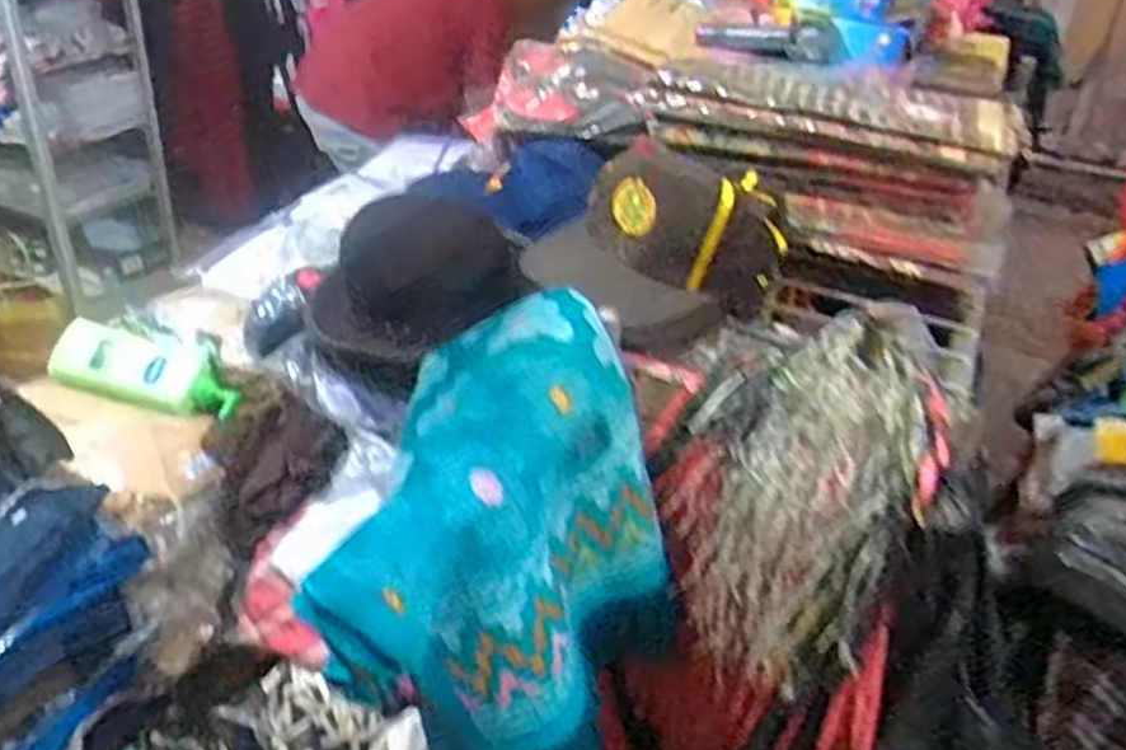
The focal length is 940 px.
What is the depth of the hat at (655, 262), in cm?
84.5
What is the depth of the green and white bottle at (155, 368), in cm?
106.8
